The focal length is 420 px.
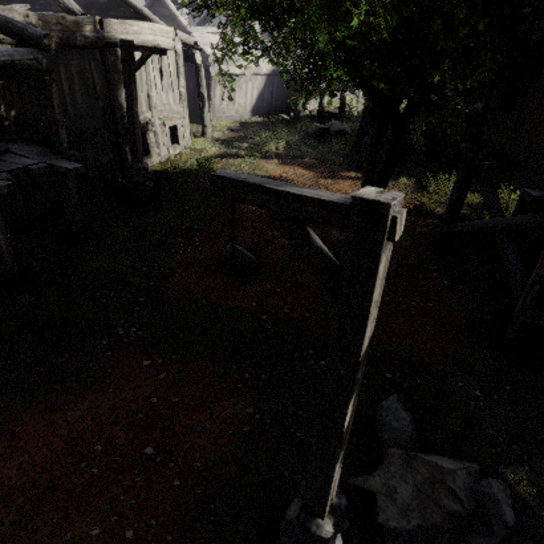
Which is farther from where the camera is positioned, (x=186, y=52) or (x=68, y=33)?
(x=186, y=52)

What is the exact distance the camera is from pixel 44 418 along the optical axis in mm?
7066

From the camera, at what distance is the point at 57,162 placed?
10.7 meters

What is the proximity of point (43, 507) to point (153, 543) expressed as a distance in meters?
1.67

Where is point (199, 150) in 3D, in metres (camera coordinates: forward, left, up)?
(20.74, 3.40, 5.73)

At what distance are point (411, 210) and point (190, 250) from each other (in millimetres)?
8377

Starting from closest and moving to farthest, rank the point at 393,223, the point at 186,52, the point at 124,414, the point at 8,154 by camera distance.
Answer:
1. the point at 393,223
2. the point at 124,414
3. the point at 8,154
4. the point at 186,52

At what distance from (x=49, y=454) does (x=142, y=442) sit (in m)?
1.37

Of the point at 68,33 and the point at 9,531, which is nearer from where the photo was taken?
the point at 9,531

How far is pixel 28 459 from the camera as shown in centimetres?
640

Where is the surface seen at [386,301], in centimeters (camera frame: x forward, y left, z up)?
(1049, -288, -76)

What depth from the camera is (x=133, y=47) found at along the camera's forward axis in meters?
13.1

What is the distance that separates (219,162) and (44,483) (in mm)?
15528

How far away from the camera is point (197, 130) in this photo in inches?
936

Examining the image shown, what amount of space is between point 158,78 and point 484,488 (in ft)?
59.4

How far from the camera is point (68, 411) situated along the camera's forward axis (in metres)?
7.21

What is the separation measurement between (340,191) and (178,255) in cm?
792

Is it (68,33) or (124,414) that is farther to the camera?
(68,33)

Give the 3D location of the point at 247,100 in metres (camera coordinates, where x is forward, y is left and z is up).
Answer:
(26.47, 1.43, 10.33)

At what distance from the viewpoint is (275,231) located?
13.8 m

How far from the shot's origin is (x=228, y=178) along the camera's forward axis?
137 inches

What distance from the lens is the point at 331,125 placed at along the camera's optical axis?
2537cm

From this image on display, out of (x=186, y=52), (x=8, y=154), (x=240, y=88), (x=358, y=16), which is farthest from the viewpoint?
(x=240, y=88)
